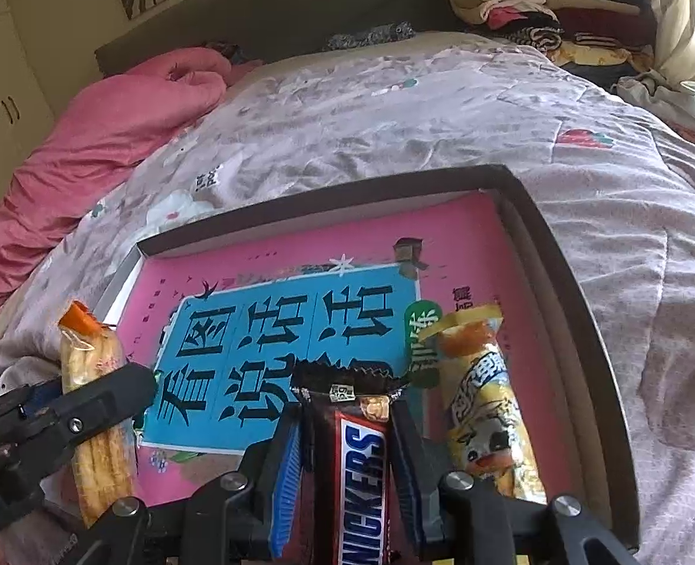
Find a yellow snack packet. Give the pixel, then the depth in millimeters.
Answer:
(487,413), 108 millimeters

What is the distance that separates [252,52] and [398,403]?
2023 mm

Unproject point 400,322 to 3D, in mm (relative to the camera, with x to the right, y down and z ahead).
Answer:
(27, 20, 181)

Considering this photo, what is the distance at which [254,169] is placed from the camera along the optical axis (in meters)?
0.405

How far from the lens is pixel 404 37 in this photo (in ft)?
4.307

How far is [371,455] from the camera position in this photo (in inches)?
4.03

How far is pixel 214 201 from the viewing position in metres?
0.362

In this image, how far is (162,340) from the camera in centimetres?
22.2

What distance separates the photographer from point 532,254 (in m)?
0.177

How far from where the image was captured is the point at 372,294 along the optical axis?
7.88 inches

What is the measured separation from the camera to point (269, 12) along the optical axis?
147.2cm

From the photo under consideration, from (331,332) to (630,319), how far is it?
0.154m

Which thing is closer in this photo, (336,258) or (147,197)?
(336,258)

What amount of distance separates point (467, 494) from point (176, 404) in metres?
0.168

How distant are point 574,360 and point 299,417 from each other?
11.5 cm

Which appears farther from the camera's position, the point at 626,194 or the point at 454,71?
the point at 454,71

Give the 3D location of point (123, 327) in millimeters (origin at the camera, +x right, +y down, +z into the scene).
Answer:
(-174, 31, 240)

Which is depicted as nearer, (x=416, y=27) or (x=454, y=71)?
(x=454, y=71)
